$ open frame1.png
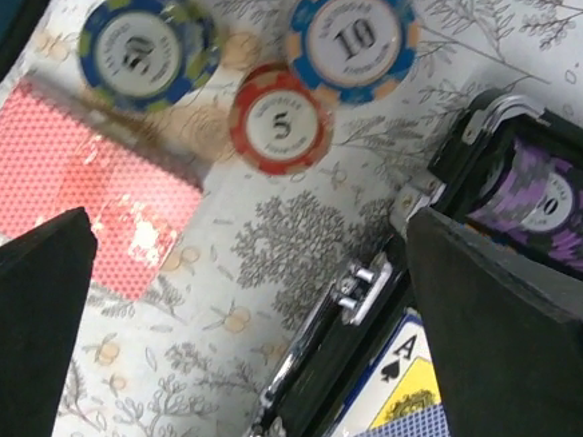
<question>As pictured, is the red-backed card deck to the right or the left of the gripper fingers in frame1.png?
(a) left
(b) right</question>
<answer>a</answer>
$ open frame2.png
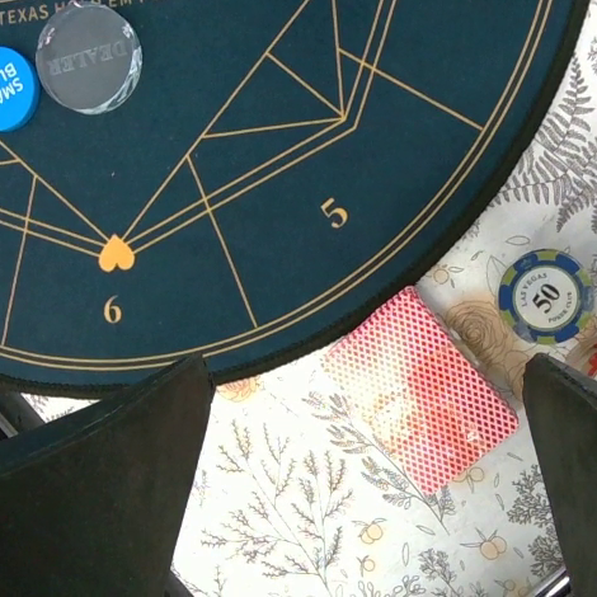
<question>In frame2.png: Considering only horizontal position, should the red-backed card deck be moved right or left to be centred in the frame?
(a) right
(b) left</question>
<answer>b</answer>
